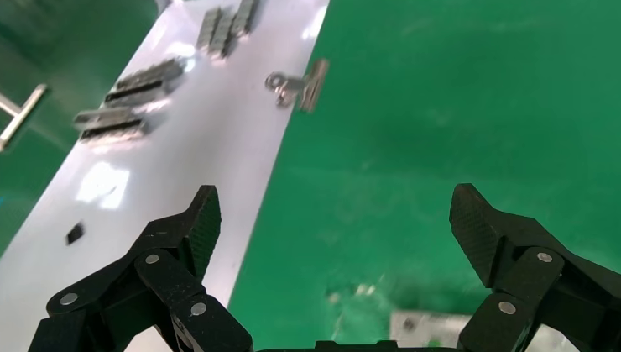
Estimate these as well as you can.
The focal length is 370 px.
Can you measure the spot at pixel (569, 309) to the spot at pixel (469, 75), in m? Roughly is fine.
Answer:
0.30 m.
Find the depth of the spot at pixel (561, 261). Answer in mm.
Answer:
102 mm.
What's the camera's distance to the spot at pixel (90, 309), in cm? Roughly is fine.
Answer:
9 cm.
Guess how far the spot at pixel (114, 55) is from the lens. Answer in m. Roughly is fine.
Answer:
2.10 m.
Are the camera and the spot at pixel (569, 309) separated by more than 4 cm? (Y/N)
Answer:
Y.
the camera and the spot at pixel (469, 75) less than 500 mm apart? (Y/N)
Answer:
Y.
